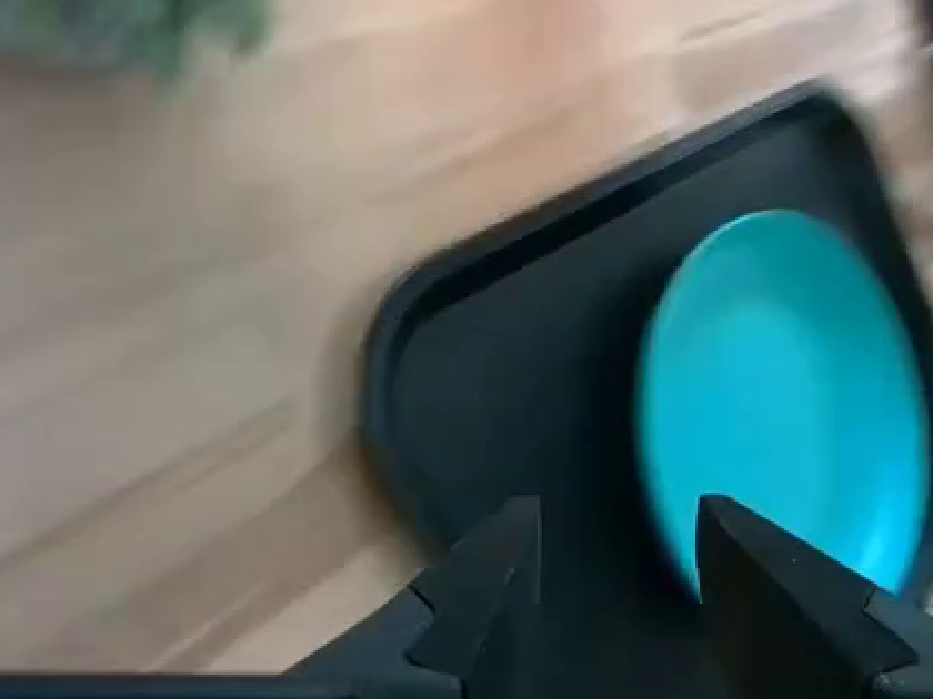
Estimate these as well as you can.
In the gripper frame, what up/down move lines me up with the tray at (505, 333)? Down: 28 millimetres.
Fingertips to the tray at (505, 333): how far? Approximately 235 millimetres.
